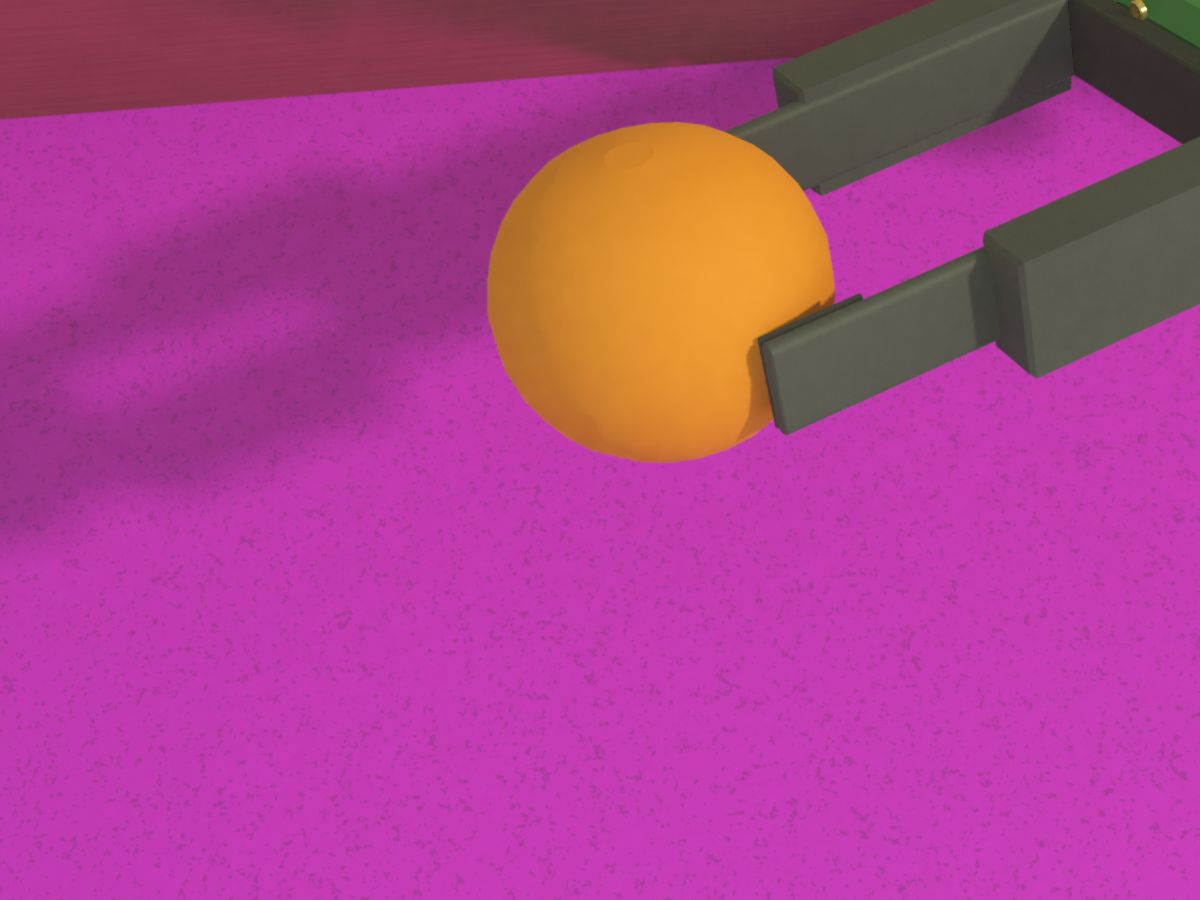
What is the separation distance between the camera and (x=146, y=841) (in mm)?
656

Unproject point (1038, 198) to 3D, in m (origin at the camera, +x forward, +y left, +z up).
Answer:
(0.768, -0.152, 0.087)

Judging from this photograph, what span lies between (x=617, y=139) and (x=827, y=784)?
11.11 inches

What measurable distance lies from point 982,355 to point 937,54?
0.253 m

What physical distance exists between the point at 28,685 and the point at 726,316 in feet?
1.123

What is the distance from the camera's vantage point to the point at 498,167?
2.549 feet

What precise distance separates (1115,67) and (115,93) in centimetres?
40.7

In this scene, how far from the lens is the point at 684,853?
652mm

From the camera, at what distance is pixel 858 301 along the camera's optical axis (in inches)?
16.76

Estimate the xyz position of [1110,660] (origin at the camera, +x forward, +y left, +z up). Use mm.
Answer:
(682, -157, -65)

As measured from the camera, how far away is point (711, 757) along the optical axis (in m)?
0.667

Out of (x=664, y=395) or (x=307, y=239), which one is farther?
(x=307, y=239)

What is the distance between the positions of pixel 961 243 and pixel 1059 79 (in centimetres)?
24.7

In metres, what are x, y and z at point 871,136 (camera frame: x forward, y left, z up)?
(0.500, -0.061, 0.071)

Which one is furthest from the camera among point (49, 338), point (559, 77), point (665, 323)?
point (559, 77)

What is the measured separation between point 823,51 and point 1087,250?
10.1cm

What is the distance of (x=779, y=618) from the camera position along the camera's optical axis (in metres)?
0.690

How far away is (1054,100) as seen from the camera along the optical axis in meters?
0.790

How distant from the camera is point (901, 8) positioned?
78.2 cm

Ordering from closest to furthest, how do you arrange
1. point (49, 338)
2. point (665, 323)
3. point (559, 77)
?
point (665, 323) → point (49, 338) → point (559, 77)

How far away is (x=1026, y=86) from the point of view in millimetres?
511

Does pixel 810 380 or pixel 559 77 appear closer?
pixel 810 380

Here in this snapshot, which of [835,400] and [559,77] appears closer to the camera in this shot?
[835,400]
